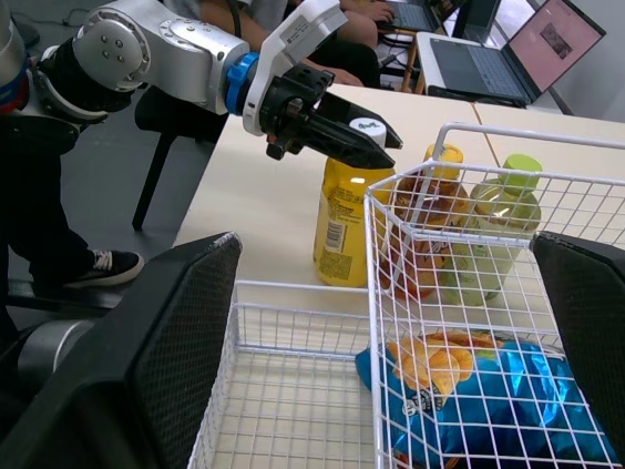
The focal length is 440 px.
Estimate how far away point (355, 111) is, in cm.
35.8
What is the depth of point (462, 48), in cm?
118.0
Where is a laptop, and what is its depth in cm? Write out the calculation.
Location: (513, 74)
Edges: (446, 85), (597, 26)
Span in the image = sqrt((597 - 446)^2 + (85 - 26)^2) = 162 px
Physical span ≈ 36.2 cm
Distance from the camera = focal length * physical span / span in the image = 440 * 36.2 / 162 = 98.3 cm
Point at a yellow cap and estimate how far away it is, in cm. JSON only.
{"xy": [451, 153], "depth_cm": 34.7}
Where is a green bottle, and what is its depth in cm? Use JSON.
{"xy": [505, 205], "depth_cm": 36.0}
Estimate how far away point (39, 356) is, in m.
0.382
